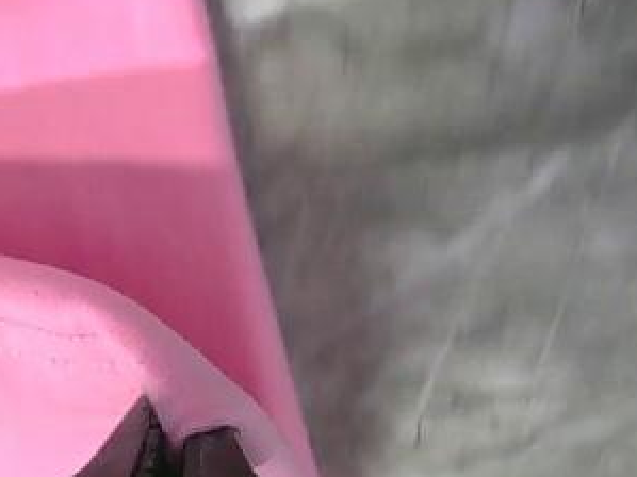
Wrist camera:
Which one is more in the foreground, the point at <116, 441> or the point at <442, 331>? Tell me briefly. -> Looks like the point at <116, 441>.
Between the point at <156, 145> and the point at <173, 367>, what's closest to the camera? Answer in a sentence. -> The nearer one is the point at <173, 367>.
Give the depth of the point at <309, 252> relative to the camera. Give it in meters. Roughly is fine. Tell me briefly. -> 0.20 metres or so.
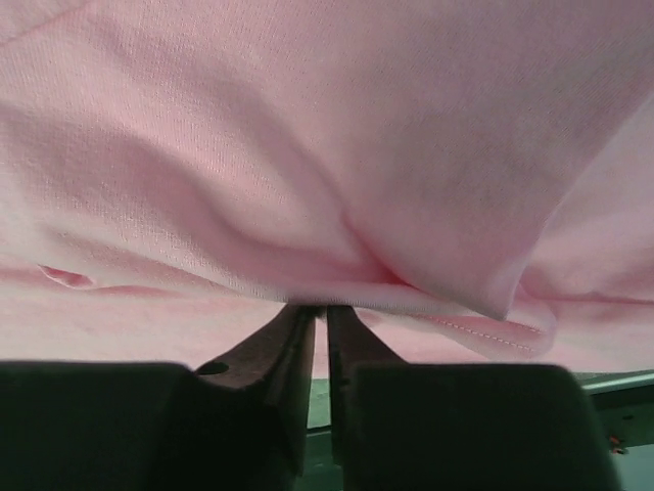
Which one is more in the foreground, the point at <90, 223> or the point at <174, 357>? Tell me briefly. -> Looks like the point at <90, 223>.
Between the point at <434, 300> and the point at <49, 168>, what's closest to the camera? Answer in a sentence. -> The nearer one is the point at <49, 168>.
Give the depth of the point at <582, 206> relative to the camera. Give it in meters. Roughly is fine. Tell me briefly. -> 0.12 metres or so.
